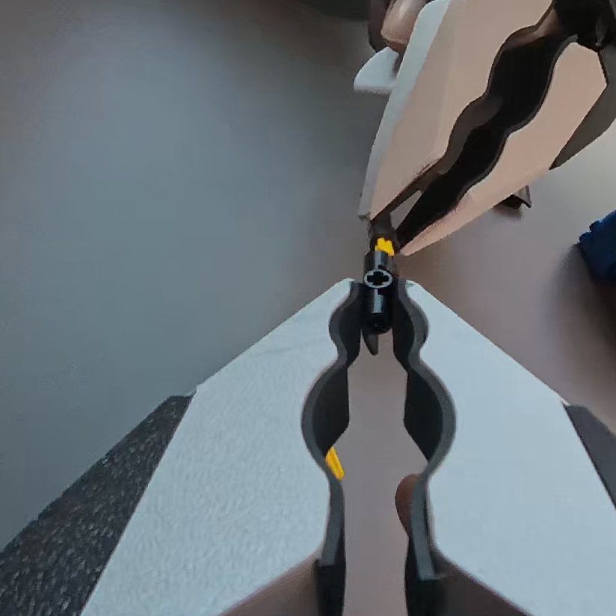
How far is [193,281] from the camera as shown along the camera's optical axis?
0.686 ft

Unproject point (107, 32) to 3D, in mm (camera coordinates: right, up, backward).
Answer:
(-79, 111, -268)

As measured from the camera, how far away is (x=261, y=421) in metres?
0.09

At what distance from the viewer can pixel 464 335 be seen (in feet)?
0.36

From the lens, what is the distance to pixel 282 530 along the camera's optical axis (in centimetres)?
7.3

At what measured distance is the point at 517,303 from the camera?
24.0 cm

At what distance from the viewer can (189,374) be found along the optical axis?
190mm

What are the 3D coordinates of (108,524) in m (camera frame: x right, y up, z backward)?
(-0.024, -0.027, -0.077)

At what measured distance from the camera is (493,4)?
0.17 meters

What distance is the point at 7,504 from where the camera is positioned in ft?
0.52

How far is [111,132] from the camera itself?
0.24 metres
